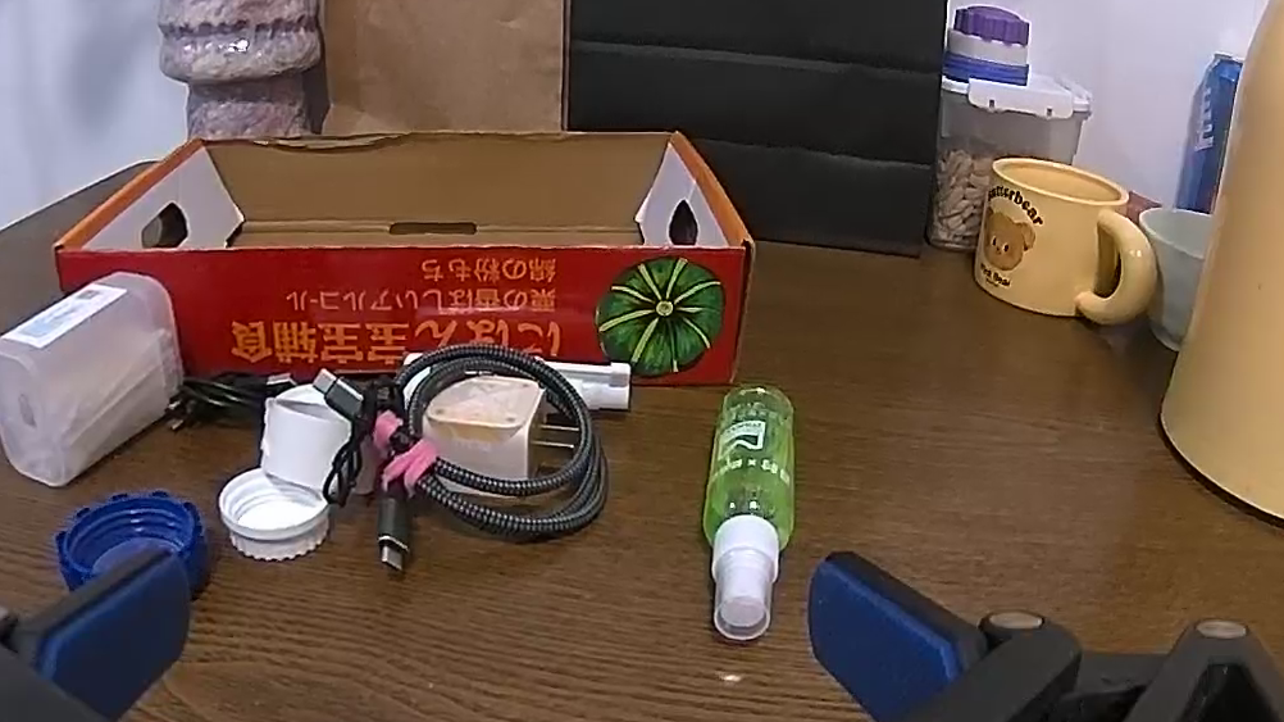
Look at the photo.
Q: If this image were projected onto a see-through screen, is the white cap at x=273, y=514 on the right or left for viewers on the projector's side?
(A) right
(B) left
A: B
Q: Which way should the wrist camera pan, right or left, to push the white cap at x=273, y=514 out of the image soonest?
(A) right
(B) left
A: A
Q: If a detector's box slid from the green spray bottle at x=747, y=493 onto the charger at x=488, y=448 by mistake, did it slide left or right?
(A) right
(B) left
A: B
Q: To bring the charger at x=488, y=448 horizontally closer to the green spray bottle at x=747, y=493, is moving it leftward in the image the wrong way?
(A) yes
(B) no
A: A
